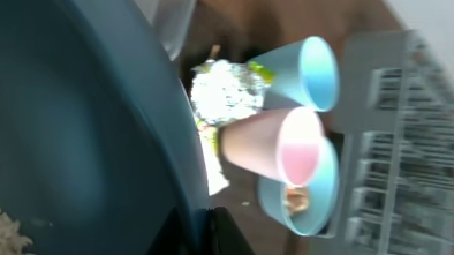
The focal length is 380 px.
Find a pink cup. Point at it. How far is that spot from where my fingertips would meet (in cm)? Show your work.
Where the fingertips would meet: pixel (196, 225), depth ≈ 9.5 cm
Pink cup: pixel (272, 140), depth ≈ 34.4 cm
Forward = object depth - fingertip depth = 34.4 - 9.5 = 24.9 cm
Right of the fingertips ≈ 6.7 cm
Down from the fingertips ≈ 0.9 cm
Straight-line distance = sqrt(forward^2 + right^2 + down^2) = sqrt(24.9^2 + 6.7^2 + 0.9^2) = 25.8 cm
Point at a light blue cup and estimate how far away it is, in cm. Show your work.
Position in the image: (285, 59)
Edge pixels: (290, 44), (305, 106)
Span in pixels = sqrt((305 - 290)^2 + (106 - 44)^2) = 64 px
Real span ≈ 6.4 cm
Distance from the camera = focal length * real span / span in pixels = 380 * 6.4 / 64 = 38.0 cm
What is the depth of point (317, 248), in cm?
51.2
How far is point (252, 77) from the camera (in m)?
0.361
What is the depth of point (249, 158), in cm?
37.3
